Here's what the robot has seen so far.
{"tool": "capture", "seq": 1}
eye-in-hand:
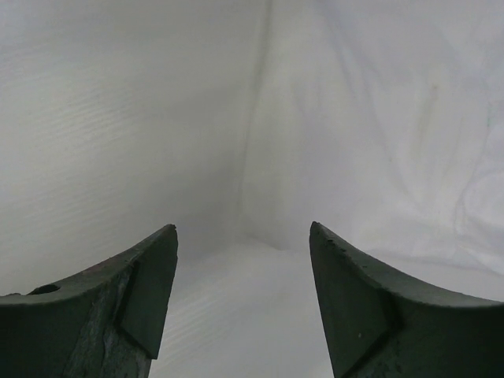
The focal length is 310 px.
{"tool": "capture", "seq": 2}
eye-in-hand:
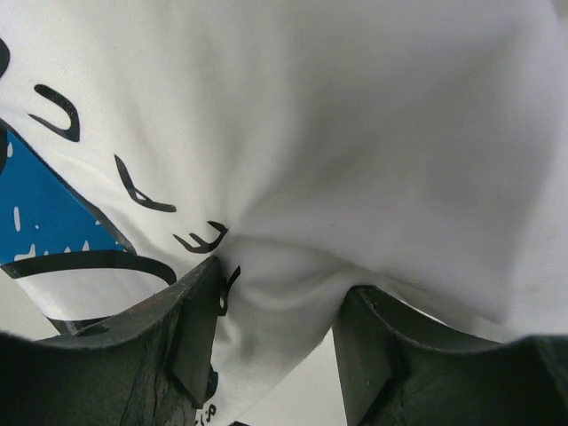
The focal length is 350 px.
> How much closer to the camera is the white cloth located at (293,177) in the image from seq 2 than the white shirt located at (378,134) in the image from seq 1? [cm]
13.2 cm
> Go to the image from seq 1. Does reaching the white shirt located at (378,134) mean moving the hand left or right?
Right
